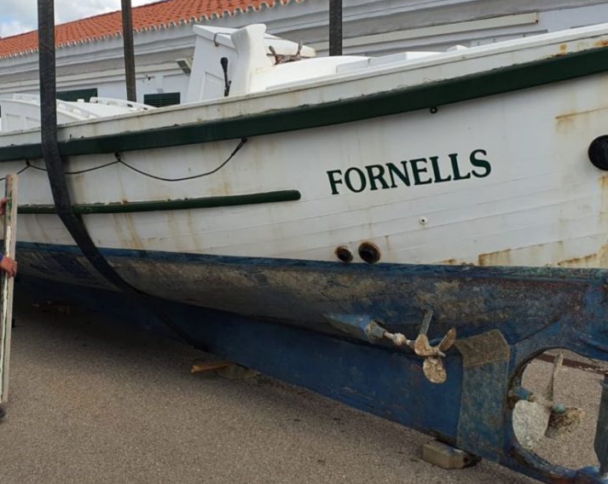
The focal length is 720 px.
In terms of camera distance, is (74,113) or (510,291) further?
(74,113)

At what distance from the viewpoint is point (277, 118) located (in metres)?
3.11

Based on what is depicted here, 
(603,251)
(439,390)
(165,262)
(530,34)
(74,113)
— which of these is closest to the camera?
(603,251)

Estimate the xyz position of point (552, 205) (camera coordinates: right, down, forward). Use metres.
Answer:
(0.91, -0.14, 2.73)

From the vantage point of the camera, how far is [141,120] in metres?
3.54

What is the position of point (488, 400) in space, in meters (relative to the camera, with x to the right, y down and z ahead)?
(0.74, 0.64, 3.00)

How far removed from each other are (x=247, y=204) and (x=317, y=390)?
104cm

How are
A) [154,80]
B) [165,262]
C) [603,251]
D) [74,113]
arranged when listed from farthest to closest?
[154,80]
[74,113]
[165,262]
[603,251]

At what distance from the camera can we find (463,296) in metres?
2.99

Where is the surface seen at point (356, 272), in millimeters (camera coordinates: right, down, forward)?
(230, 132, 3201)

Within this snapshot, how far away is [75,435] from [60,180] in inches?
54.5

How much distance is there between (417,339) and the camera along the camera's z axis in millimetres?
3043

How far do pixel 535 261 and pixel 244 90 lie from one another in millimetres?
1851

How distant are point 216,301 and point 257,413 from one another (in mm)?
631

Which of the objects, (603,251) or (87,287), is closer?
(603,251)

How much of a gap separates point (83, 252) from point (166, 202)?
2.63 feet

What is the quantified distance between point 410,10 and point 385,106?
4.35m

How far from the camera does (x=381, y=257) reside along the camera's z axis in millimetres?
3102

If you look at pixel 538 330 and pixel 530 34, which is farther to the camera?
pixel 530 34

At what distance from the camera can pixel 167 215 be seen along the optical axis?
3649 mm

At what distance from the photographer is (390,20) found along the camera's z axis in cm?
703

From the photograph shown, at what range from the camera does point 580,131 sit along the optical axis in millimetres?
2644

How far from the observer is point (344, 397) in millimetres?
3547
